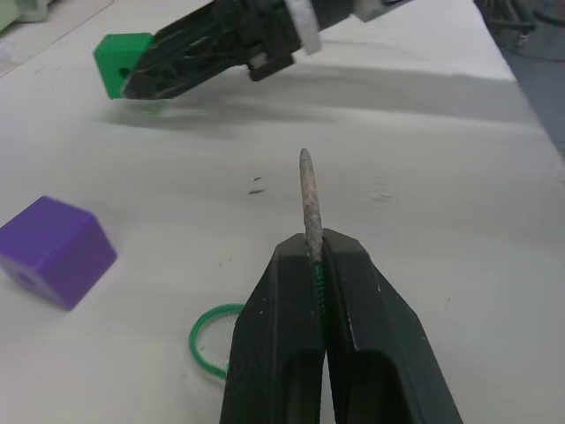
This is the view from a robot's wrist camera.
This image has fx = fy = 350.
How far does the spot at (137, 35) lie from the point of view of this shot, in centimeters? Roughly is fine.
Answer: Estimated at 21 cm.
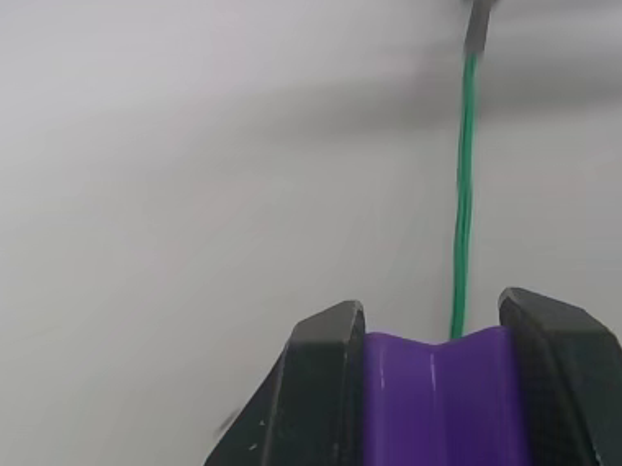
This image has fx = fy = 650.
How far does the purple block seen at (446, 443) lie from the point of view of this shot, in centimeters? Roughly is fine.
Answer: Estimated at 8 cm.
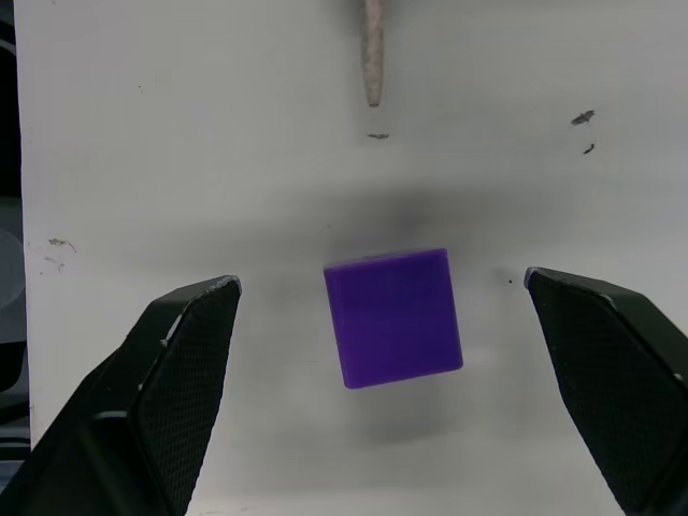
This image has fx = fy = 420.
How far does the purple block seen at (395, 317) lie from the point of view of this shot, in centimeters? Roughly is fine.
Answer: Estimated at 10 cm.
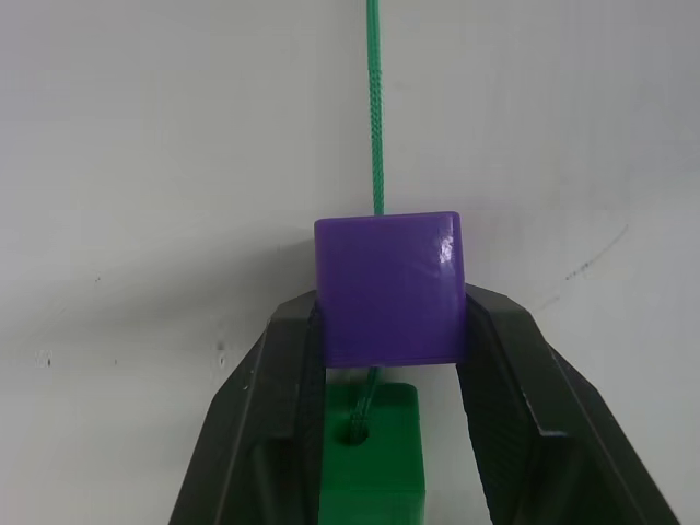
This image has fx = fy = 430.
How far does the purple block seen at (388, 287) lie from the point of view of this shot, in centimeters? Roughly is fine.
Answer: Estimated at 8 cm.
